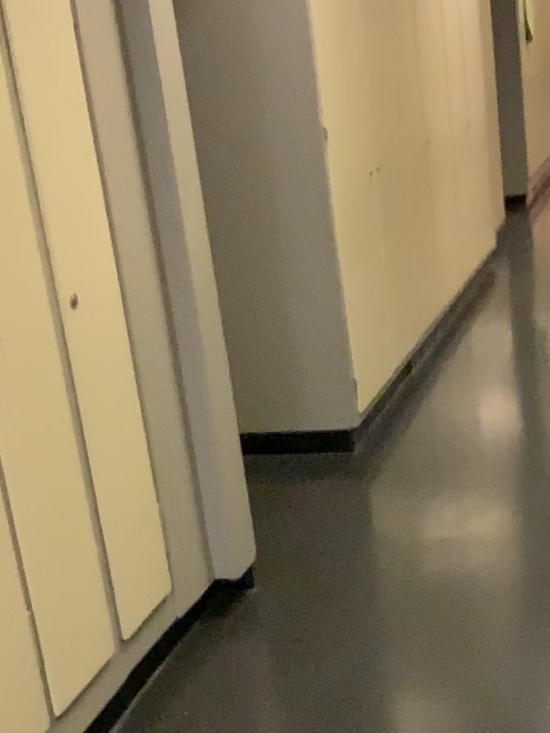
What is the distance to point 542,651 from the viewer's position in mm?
2971

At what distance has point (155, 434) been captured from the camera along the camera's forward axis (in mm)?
3145

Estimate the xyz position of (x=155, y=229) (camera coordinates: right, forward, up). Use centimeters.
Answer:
(-28, 316, 33)

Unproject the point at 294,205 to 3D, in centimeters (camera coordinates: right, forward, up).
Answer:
(7, 455, 55)

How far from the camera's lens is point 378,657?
3.06 metres

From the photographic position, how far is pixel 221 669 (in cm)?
311

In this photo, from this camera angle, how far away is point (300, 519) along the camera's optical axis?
4.08 metres

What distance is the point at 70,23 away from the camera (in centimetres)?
289

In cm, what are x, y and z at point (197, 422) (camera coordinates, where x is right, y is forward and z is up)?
(-20, 337, -15)

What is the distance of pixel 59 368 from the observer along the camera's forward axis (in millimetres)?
2686

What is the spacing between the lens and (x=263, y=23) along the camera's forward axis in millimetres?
4423

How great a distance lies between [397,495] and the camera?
4168 mm
